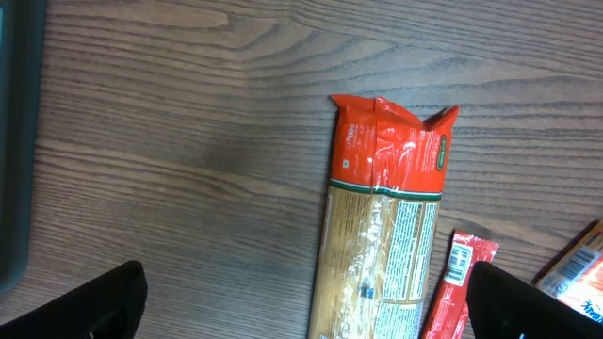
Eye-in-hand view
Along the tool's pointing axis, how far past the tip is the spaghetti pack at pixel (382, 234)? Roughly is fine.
4 in
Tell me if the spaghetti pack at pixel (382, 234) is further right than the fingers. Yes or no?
yes
